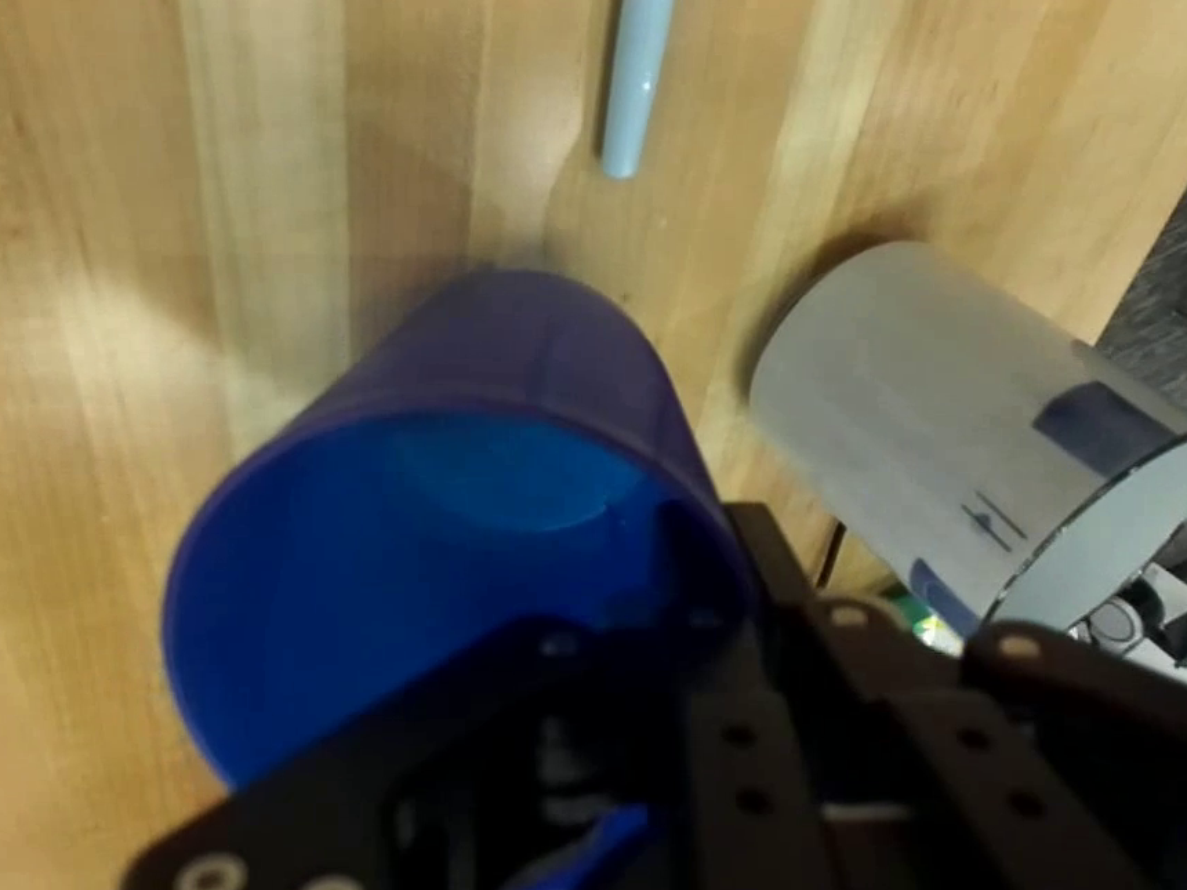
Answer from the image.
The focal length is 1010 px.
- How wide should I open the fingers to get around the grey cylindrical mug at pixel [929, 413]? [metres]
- 0.069 m wide.
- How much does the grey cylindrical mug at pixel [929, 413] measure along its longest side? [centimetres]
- I'd guess 11.0 cm.
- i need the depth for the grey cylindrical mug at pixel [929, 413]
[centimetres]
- Its depth is about 23.4 cm.
